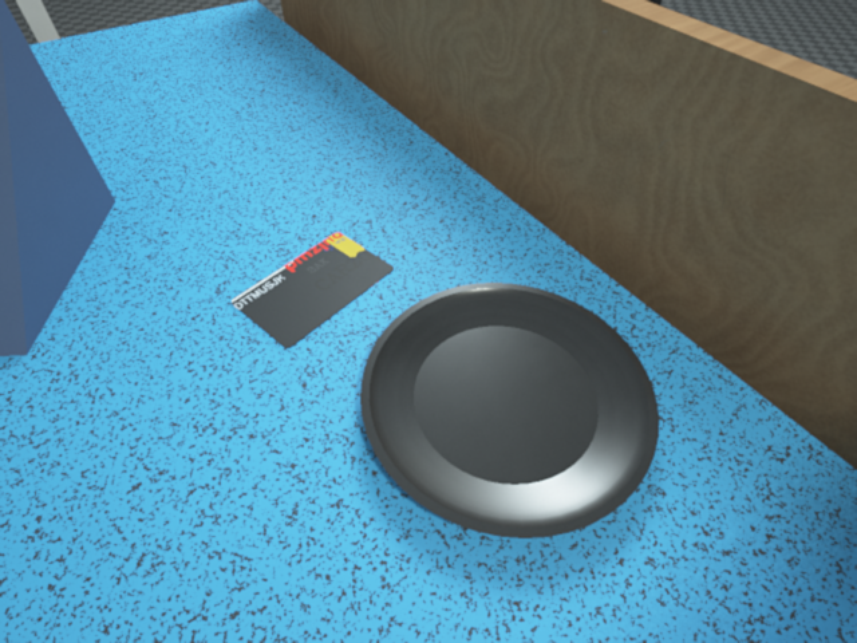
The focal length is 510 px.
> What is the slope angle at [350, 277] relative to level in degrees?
~0 deg
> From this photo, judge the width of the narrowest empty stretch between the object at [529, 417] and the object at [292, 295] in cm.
~4cm
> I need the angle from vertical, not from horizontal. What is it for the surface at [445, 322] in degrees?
~70 deg
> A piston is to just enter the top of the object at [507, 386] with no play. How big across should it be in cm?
~14cm
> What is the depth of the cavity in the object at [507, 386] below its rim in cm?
~1cm
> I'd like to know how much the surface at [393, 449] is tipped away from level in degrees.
~26 deg
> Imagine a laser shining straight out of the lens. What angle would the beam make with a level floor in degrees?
~50 deg
